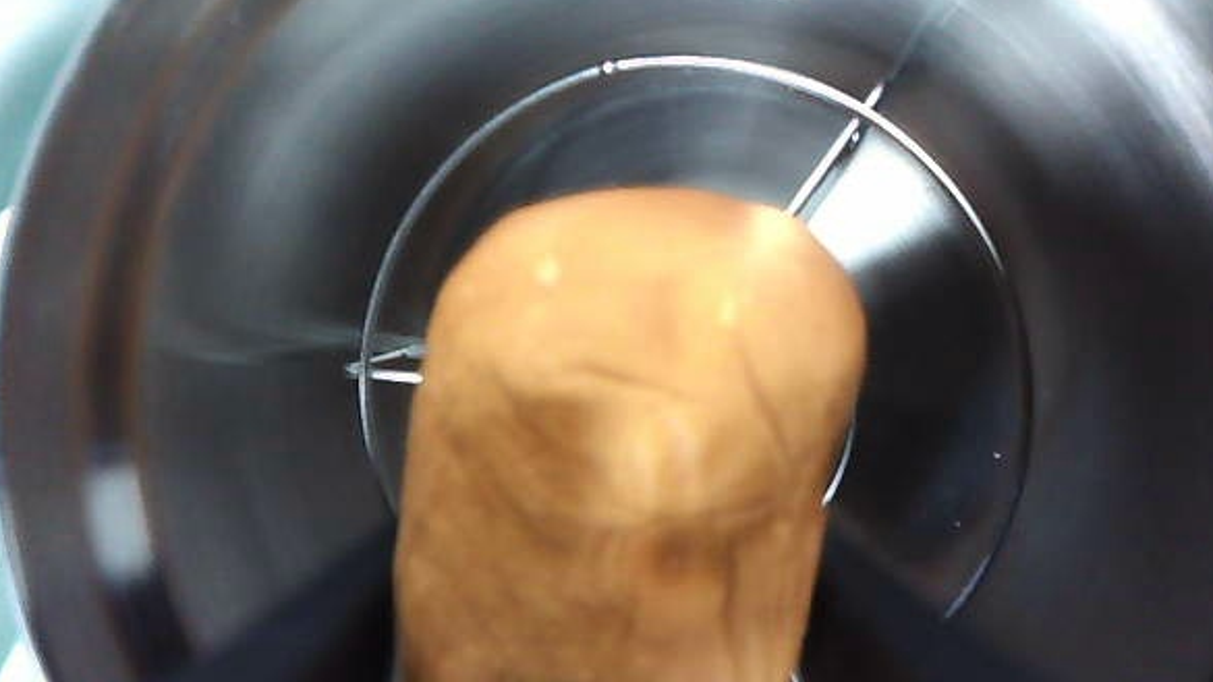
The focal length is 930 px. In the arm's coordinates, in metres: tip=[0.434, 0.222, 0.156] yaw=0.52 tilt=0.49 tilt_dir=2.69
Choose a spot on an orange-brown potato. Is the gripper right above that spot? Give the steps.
Orange-brown potato: pixel (635, 401)
Going straight down, the gripper lands at: (602, 540)
Gap right in the picture: about 0.013 m
Gap up in the picture: about 0.021 m
Picture right, in the arm's axes = (cos(yaw), sin(yaw)) = (cos(0.52), sin(0.52)) = (0.868, 0.497)
Picture up, in the arm's axes = (-sin(yaw), cos(yaw)) = (-0.497, 0.868)
Move = gap right * picture right + gap up * picture up = 0.013 * (0.868, 0.497) + 0.021 * (-0.497, 0.868) = (0.001, 0.025) m
Target = tip + move = (0.434, 0.222) + (0.001, 0.025) = (0.435, 0.247) m
Length of the move = sqrt(0.001^2 + 0.025^2) = 0.025 m
Lined up (within 0.02 m)? 0.025 >= 0.02, so no
